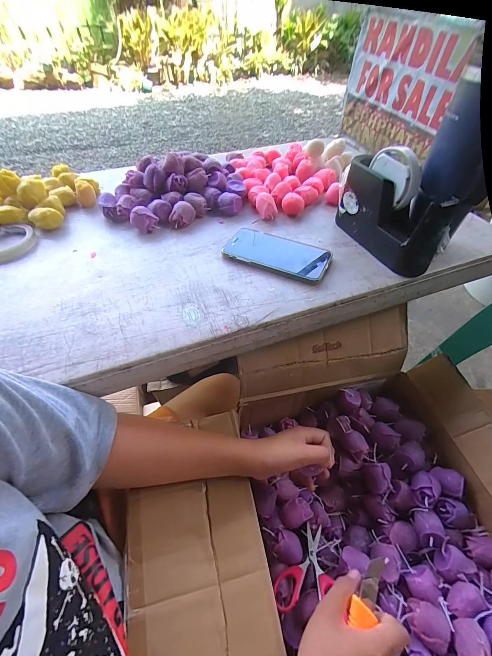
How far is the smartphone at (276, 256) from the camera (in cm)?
44.4
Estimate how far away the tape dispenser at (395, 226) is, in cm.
42.3
